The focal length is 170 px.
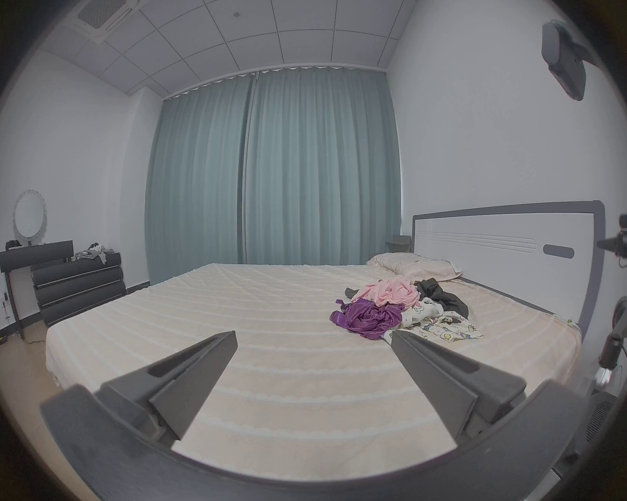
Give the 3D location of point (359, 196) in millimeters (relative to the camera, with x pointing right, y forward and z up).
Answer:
(484, 1720, 571)

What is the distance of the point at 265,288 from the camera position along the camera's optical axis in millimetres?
899

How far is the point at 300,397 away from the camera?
0.869ft

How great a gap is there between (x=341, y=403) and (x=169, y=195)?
2.579 m

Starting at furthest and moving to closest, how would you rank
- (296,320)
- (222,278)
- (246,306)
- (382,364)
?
(222,278), (246,306), (296,320), (382,364)

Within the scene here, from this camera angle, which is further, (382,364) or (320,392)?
(382,364)

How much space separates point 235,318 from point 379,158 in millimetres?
2002

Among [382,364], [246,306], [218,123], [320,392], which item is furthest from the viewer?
[218,123]

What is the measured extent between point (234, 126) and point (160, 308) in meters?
2.043

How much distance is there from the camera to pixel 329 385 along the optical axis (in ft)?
0.977

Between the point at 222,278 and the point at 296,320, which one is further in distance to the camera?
the point at 222,278

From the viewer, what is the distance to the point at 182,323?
1.582 feet

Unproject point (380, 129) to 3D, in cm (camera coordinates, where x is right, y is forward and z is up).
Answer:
(78.5, 165.2, 140.6)

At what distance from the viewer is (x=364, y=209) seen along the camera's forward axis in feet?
5.831

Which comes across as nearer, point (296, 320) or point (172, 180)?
point (296, 320)

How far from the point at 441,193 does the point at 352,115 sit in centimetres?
134.2

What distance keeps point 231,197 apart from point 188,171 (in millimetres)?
756

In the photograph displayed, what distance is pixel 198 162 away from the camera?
1664 millimetres

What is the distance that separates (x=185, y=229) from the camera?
174.0 centimetres

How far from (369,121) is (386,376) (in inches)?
89.64

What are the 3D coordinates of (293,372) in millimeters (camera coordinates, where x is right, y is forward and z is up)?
(-44, 333, -276)

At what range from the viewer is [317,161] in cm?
167.7

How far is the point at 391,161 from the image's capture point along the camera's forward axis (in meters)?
1.710
